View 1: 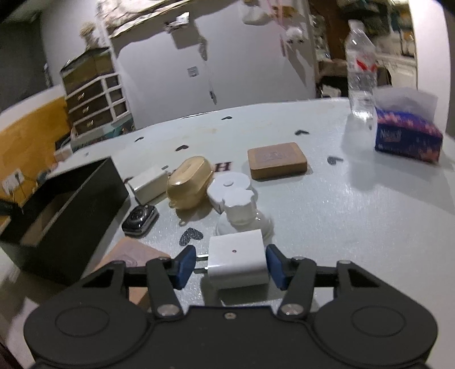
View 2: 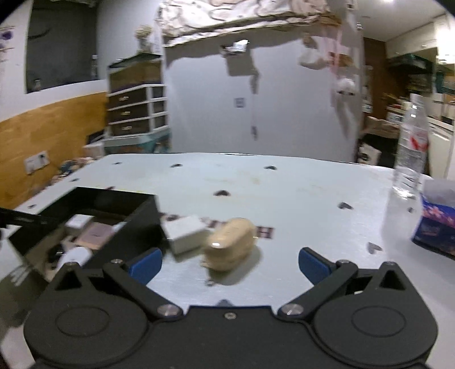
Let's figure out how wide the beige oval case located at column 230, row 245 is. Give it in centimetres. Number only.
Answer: 4.6
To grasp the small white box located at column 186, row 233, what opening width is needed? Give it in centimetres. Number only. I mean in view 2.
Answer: 5.1
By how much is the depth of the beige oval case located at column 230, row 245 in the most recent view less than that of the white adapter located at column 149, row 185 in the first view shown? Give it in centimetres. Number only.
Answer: 4.5
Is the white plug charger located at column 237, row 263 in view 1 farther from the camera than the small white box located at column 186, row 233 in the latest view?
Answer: No.
